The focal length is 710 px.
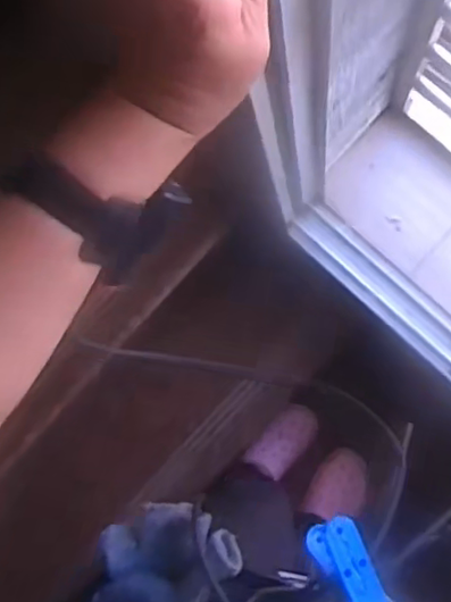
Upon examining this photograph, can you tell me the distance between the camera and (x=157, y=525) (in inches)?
19.70

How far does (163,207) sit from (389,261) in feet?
1.140

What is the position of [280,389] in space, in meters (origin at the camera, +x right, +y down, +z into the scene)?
(0.100, 0.158, 1.303)

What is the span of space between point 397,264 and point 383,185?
0.405 ft

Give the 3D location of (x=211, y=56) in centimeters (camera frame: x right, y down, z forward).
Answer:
(-0.6, -11.2, 31.8)

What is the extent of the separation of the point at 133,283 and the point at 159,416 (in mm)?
366

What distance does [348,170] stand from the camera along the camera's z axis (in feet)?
3.476

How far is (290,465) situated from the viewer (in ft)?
4.362

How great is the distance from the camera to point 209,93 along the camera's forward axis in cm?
34.0

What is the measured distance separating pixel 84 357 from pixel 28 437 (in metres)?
0.139

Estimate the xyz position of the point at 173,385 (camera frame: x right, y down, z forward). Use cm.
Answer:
(-9.5, 15.5, 135.3)

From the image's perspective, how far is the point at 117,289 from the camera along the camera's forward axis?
3.487 feet

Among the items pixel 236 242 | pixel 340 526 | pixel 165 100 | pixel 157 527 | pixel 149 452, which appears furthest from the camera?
pixel 149 452

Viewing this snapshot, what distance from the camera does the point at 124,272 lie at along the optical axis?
1.061 meters

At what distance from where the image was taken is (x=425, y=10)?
2.431 ft

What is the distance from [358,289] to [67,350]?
433 mm

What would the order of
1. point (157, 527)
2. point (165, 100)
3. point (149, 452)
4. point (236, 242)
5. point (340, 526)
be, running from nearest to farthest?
point (165, 100)
point (340, 526)
point (157, 527)
point (236, 242)
point (149, 452)

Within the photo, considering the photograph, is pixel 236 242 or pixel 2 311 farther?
pixel 236 242

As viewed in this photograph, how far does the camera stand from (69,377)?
1.082 m

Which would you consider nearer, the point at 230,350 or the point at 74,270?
the point at 74,270

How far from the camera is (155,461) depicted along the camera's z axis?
136.7cm

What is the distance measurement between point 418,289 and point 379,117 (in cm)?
26.8
